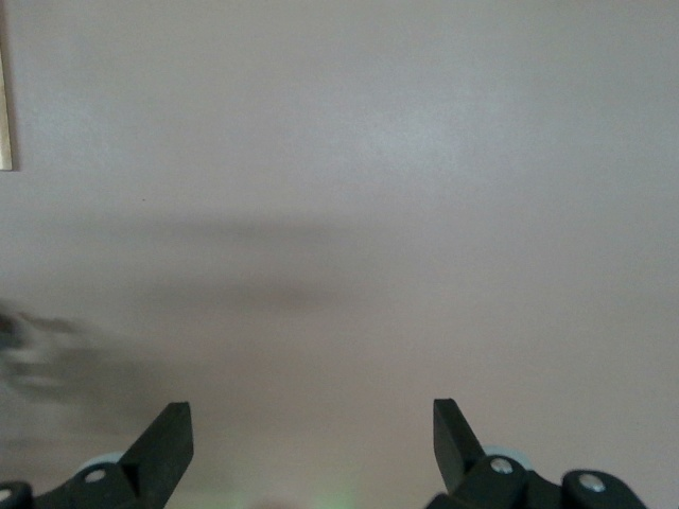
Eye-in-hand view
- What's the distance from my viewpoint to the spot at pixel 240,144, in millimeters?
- 571 mm.
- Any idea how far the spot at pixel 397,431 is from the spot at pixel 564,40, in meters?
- 0.612 m.
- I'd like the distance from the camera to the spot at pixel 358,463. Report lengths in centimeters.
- 66.3 cm.
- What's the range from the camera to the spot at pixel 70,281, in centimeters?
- 61.0 cm.
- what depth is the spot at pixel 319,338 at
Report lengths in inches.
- 24.5 in.
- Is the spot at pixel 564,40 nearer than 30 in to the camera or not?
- Yes.
